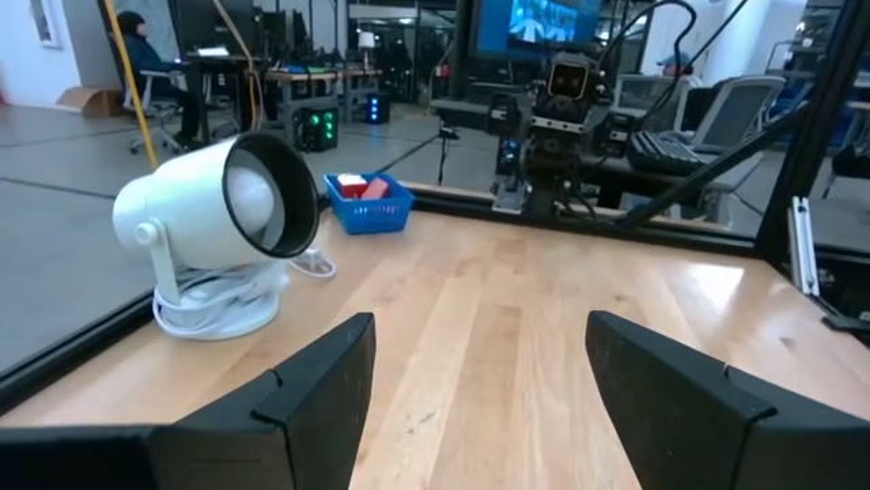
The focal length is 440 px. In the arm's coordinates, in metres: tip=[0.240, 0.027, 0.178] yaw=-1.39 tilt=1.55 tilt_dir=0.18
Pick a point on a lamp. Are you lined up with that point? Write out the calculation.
Lamp: at (222, 217)
Spot straight below the gripper: below the image
Offset right in the image ≈ -0.169 m
Offset up in the image ≈ 0.217 m
Image right, in the arm's axes = (cos(yaw), sin(yaw)) = (cos(-1.39), sin(-1.39)) = (0.180, -0.984)
Image up, in the arm's axes = (-sin(yaw), cos(yaw)) = (0.984, 0.180)
Move = offset right * image right + offset up * image up = -0.169 * (0.180, -0.984) + 0.217 * (0.984, 0.180) = (0.183, 0.205) m
Target = tip + move = (0.240, 0.027) + (0.183, 0.205) = (0.423, 0.232) m
Distance to move = sqrt(0.183^2 + 0.205^2) = 0.275 m
Lined up (within 0.02 m)? 0.275 >= 0.02, so no
